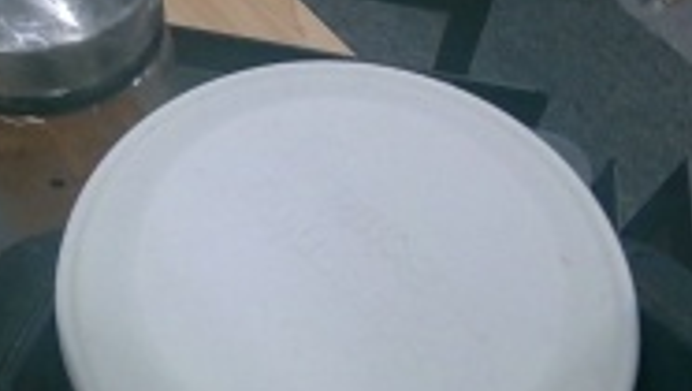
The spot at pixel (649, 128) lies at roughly 159.3 cm from the camera.
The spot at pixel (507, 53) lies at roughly 165.5 cm from the camera.
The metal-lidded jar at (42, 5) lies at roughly 17.7 cm from the camera.
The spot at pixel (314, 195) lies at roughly 9.4 cm from the camera.
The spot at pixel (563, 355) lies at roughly 8.6 cm from the camera.
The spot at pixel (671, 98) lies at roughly 165.1 cm from the camera.
